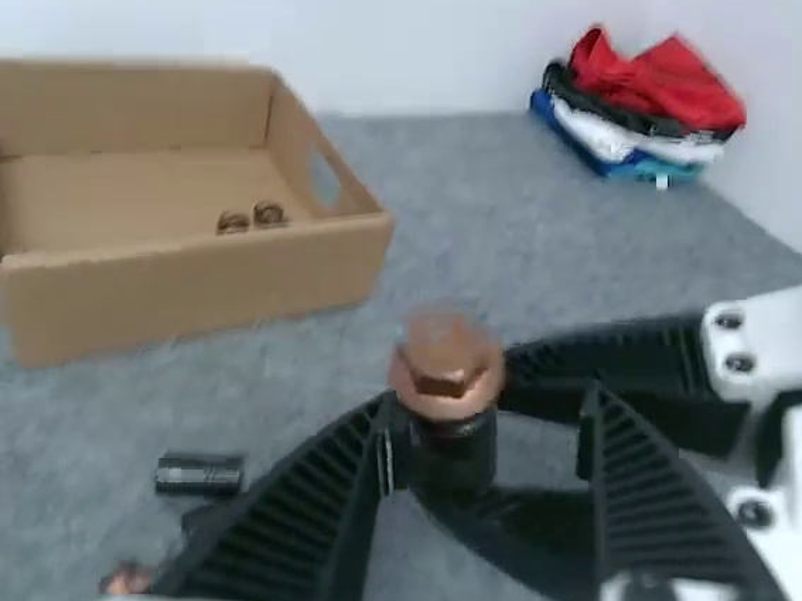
- real length of the loose black sleeve: 3.6 cm
- the copper-headed bolt at pixel (446,358) depth estimate: 12.1 cm
- the loose black sleeve - width: 1.8 cm
- the loose bolt at pixel (125,577) or the loose black sleeve farther away: the loose black sleeve
